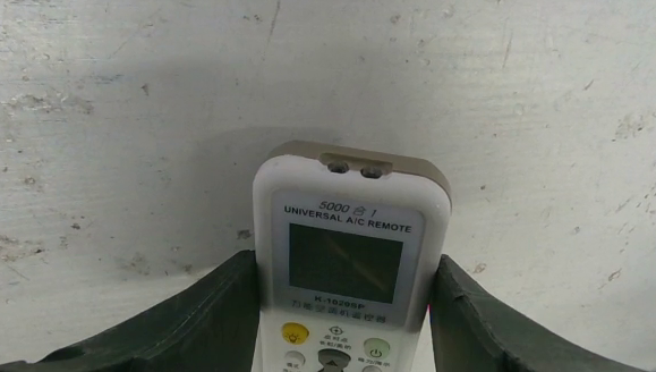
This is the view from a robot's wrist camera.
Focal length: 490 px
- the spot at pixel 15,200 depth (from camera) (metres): 0.129
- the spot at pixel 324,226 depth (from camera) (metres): 0.124
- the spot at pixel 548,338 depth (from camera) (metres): 0.080
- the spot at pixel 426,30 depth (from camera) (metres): 0.132
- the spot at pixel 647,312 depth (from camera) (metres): 0.240
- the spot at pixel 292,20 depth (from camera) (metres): 0.122
